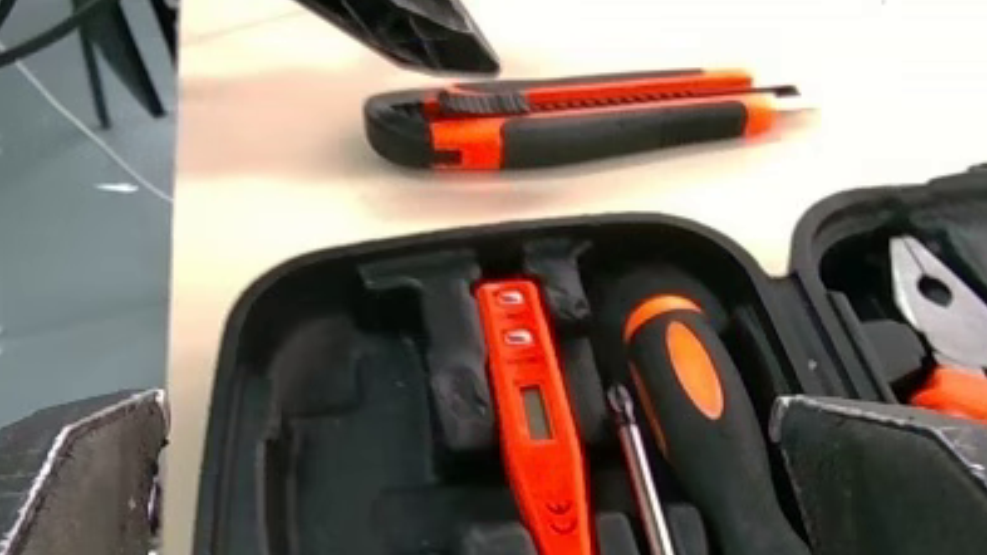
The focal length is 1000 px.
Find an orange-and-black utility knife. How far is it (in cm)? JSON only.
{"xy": [566, 121], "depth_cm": 32.8}
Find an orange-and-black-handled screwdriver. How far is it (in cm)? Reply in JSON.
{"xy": [696, 400], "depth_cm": 23.3}
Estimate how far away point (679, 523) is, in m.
0.221
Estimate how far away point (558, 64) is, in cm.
37.3
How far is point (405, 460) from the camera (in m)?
0.250
